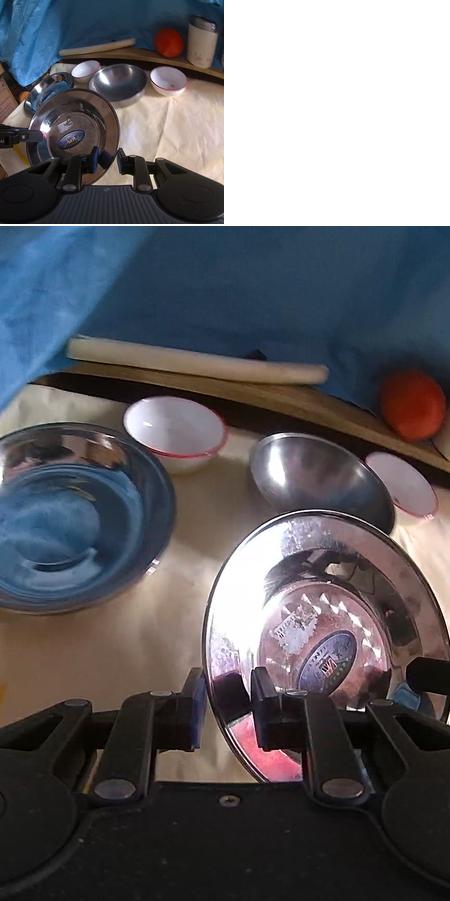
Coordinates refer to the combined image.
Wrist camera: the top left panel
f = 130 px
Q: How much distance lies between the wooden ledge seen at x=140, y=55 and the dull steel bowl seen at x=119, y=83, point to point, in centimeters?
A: Around 8.7 centimeters.
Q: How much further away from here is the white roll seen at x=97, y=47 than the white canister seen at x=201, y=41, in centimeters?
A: Around 14.3 centimeters.
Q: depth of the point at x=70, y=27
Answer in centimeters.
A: Around 31.5 centimeters.
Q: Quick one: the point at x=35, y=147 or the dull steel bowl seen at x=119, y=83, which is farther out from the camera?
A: The dull steel bowl seen at x=119, y=83.
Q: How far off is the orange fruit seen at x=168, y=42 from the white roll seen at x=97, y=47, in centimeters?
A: Around 18.8 centimeters.
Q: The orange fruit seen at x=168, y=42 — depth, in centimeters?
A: Around 22.5 centimeters.
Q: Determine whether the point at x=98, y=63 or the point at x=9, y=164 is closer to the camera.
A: The point at x=9, y=164.
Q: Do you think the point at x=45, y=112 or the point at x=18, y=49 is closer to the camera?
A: The point at x=45, y=112.
